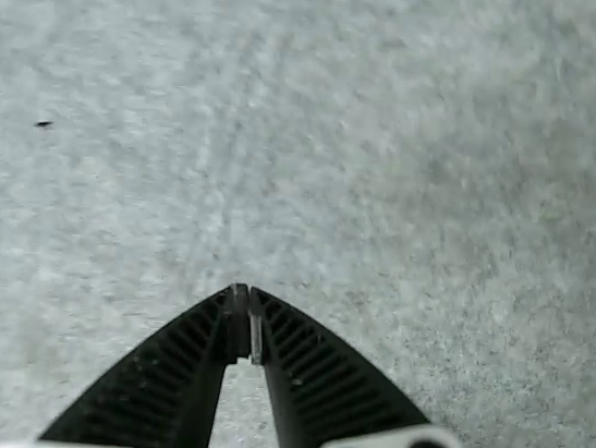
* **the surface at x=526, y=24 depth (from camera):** 21 centimeters.
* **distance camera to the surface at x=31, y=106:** 23 centimeters.
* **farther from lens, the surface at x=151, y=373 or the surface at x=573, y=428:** The surface at x=573, y=428.
